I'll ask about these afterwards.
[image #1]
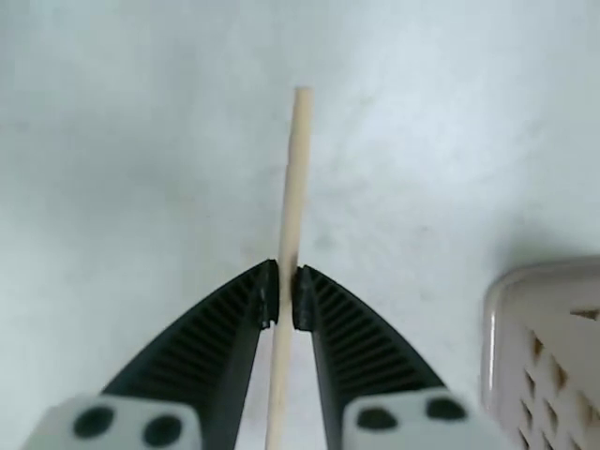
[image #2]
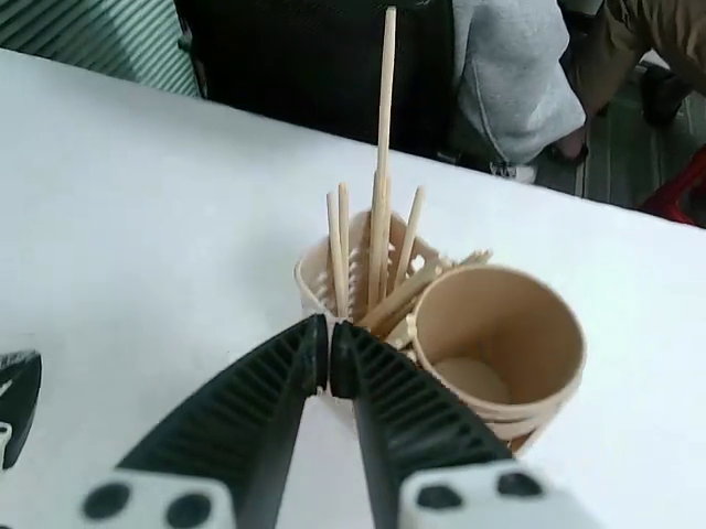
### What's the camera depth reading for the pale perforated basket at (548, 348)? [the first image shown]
14.8 centimetres.

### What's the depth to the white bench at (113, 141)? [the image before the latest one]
15.3 centimetres.

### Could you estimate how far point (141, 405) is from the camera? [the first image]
7.6 centimetres.

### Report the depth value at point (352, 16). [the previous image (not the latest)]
14.2 centimetres.

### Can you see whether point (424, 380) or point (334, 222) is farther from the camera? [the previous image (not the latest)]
Point (334, 222).

